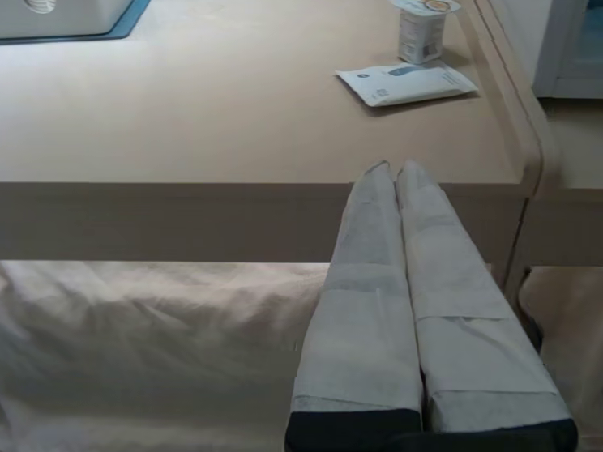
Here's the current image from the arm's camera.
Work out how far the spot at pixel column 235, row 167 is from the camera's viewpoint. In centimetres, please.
46 cm.
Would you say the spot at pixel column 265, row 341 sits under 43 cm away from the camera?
No.
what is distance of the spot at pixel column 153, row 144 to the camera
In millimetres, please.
491 mm.
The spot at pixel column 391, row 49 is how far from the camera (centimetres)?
62 cm.
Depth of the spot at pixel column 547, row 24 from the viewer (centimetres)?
44 cm.
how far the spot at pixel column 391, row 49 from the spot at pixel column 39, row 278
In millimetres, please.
604 mm.
